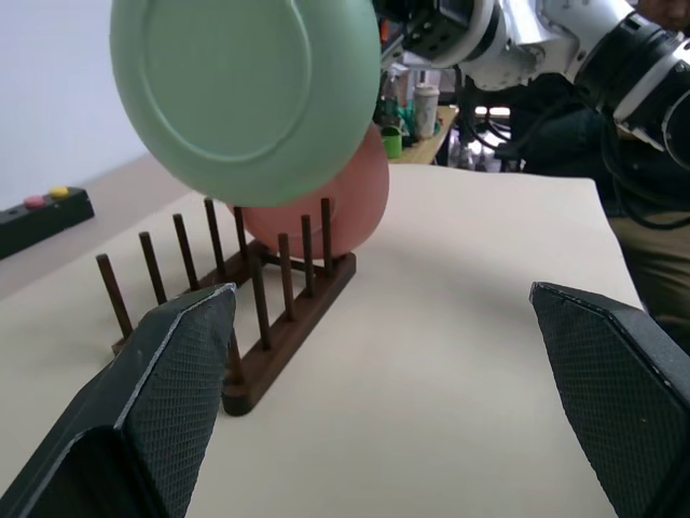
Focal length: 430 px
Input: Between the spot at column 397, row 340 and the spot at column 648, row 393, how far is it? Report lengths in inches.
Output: 10.6
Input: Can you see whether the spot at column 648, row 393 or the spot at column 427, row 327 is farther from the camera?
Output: spot at column 427, row 327
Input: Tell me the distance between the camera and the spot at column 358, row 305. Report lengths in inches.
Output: 14.5
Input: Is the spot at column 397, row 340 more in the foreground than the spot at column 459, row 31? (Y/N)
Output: N
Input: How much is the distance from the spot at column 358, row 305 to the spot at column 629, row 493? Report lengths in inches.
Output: 11.9
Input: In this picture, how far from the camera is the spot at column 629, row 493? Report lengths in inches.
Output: 2.7
